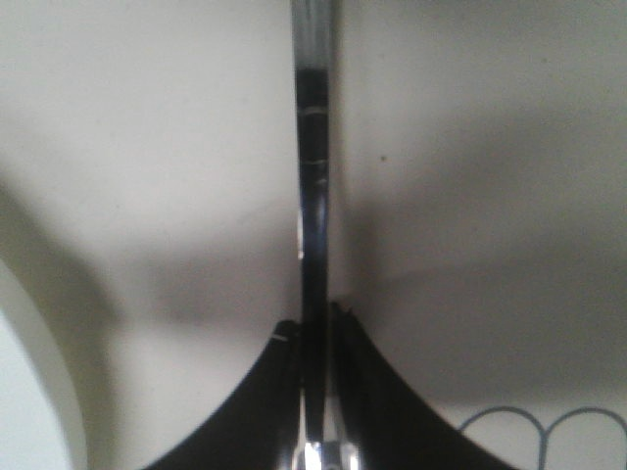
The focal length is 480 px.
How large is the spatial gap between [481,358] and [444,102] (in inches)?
2.58

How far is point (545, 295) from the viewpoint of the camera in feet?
0.392

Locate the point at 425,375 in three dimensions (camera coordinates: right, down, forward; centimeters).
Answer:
(3.0, 4.0, 12.7)

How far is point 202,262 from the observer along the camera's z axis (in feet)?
0.407

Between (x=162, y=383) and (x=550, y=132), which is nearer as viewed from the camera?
(x=550, y=132)

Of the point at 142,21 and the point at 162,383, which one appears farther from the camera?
the point at 162,383

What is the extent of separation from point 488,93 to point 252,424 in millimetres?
85

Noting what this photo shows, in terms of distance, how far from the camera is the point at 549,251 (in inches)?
4.61

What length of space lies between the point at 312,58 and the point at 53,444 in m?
0.119

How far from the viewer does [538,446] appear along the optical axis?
0.129 m

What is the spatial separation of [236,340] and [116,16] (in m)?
0.084

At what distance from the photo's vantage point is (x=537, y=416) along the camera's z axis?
0.418ft

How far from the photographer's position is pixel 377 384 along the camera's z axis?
0.271ft

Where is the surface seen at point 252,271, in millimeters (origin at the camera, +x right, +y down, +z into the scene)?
(-15, 12, 124)

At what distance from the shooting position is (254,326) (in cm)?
12.7

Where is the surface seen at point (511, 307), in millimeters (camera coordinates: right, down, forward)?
(50, 21, 121)

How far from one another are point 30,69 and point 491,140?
11.0cm

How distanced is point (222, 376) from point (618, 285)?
103 millimetres

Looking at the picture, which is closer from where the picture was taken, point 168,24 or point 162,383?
point 168,24

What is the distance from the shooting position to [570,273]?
4.64 inches

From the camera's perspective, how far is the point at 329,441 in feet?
0.425
